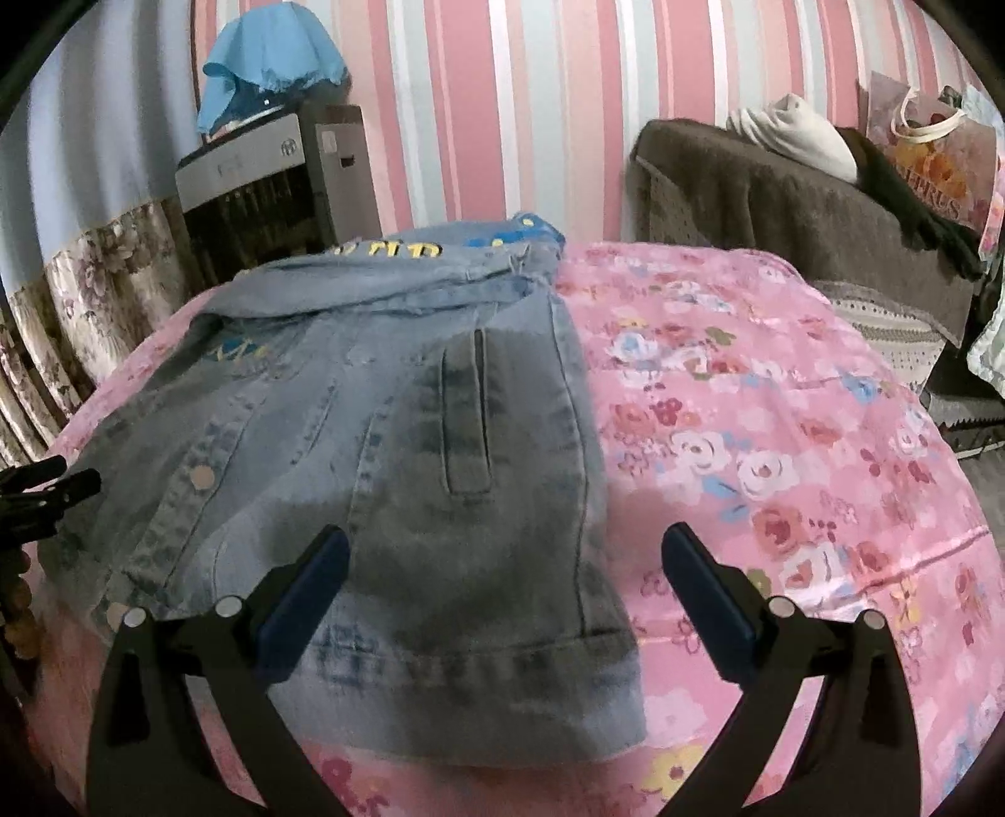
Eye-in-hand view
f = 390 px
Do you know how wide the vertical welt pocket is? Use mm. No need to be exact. 21
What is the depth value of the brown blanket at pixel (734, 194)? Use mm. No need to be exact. 402
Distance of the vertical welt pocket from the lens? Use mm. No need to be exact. 200
